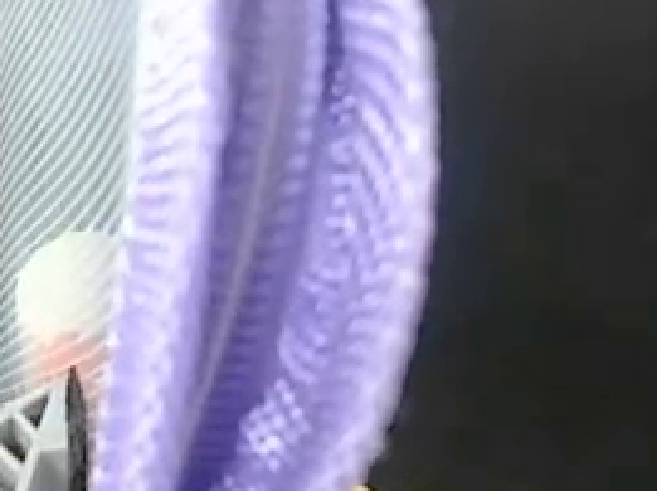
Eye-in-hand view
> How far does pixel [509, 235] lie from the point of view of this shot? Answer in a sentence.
In camera coordinates, pixel [509, 235] has a depth of 36.5 centimeters.
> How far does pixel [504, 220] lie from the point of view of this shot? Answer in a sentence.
In camera coordinates, pixel [504, 220] has a depth of 37.0 centimeters.
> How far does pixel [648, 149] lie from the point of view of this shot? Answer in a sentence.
In camera coordinates, pixel [648, 149] has a depth of 39.0 centimeters.
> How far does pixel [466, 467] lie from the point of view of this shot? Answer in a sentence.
In camera coordinates, pixel [466, 467] has a depth of 30.2 centimeters.
